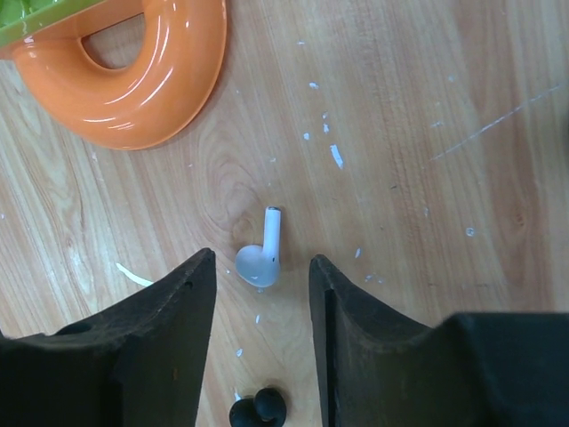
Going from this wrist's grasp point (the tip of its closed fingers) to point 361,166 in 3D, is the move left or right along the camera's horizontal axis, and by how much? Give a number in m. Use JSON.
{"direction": "right", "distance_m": 0.038}

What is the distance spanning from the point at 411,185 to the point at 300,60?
60 mm

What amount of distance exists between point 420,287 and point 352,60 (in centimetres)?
8.7

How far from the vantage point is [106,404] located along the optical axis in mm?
57

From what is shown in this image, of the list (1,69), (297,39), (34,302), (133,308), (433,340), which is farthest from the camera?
(34,302)

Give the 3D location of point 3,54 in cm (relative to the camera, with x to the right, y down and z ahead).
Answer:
(-10.9, -6.1, 14.3)

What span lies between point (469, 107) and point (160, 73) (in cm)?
10.7

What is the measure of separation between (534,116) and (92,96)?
0.511ft

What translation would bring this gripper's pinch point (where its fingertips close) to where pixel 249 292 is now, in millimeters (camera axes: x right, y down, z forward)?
(-6, 17, 17)

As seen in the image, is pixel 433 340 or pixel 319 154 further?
pixel 319 154

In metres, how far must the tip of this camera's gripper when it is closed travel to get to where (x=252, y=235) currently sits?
0.013

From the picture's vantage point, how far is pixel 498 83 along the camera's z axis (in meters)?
0.122

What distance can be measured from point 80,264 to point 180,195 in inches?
2.77

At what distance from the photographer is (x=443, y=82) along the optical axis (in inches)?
4.95

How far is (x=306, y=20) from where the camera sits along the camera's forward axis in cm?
13.1

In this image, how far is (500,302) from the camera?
0.140m

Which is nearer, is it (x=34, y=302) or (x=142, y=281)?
(x=142, y=281)

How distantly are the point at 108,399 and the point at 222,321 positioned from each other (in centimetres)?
11.9

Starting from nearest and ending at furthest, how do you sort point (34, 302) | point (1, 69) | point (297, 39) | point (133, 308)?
point (133, 308)
point (297, 39)
point (1, 69)
point (34, 302)

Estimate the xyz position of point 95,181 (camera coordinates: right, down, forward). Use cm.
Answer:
(-8.6, -1.4, 17.1)

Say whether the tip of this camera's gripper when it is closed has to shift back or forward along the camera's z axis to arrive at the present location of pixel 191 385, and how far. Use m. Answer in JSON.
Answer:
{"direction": "back", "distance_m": 0.048}

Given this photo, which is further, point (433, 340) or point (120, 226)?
point (120, 226)

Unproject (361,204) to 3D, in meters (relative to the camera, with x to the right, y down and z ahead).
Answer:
(0.029, -0.004, 0.143)

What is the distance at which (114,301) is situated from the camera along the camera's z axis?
0.187 m

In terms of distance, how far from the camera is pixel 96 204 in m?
0.174

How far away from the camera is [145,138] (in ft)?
0.485

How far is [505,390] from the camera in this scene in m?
0.031
